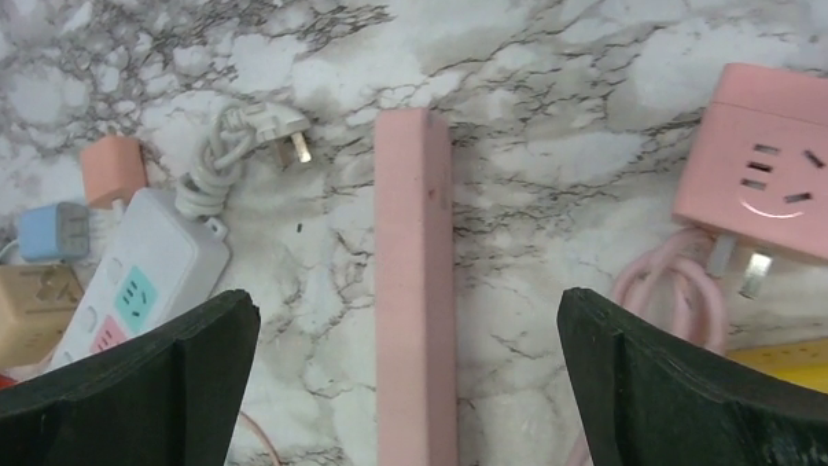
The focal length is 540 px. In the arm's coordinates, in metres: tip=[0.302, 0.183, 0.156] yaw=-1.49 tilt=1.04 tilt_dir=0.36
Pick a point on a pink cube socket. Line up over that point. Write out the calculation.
Pink cube socket: at (797, 167)
Where the gripper would land: (535, 295)
Error right in the image ≈ 0.108 m
Error up in the image ≈ 0.042 m
Image right, in the arm's axes = (cos(yaw), sin(yaw)) = (cos(-1.49), sin(-1.49)) = (0.081, -0.997)
Image up, in the arm's axes = (-sin(yaw), cos(yaw)) = (0.997, 0.081)
Move = error right × image right + error up × image up = 0.108 × (0.081, -0.997) + 0.042 × (0.997, 0.081) = (0.051, -0.104) m
New position = tip + move = (0.302, 0.183) + (0.051, -0.104) = (0.353, 0.079) m
Length of the move = √(0.051² + (-0.104)²) = 0.116 m
Lined up already (within 0.02 m)? 0.116 ≥ 0.02, so no
